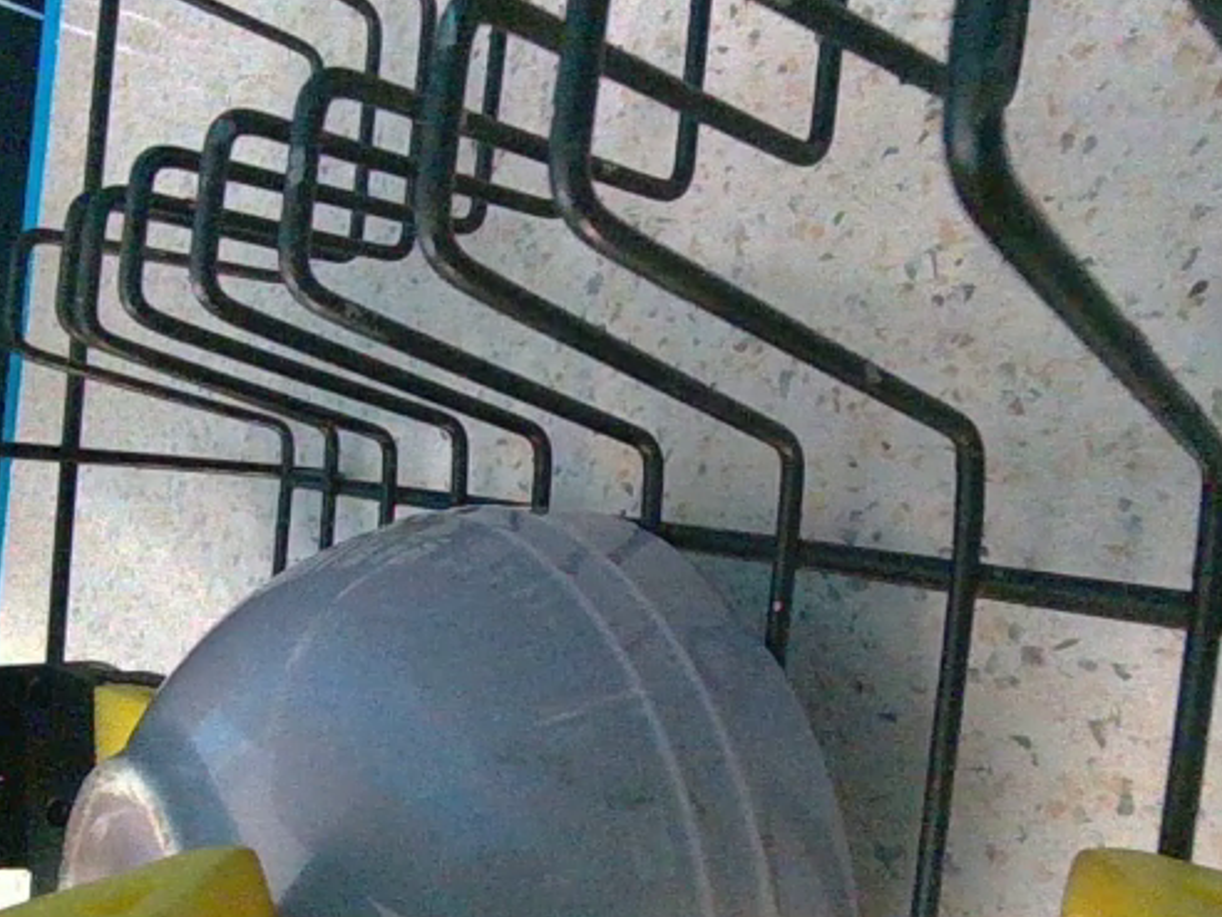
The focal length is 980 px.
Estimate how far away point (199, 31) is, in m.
0.36
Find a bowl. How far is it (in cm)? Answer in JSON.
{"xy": [522, 831], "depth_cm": 8.7}
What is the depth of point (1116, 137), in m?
0.13
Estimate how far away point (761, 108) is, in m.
0.17
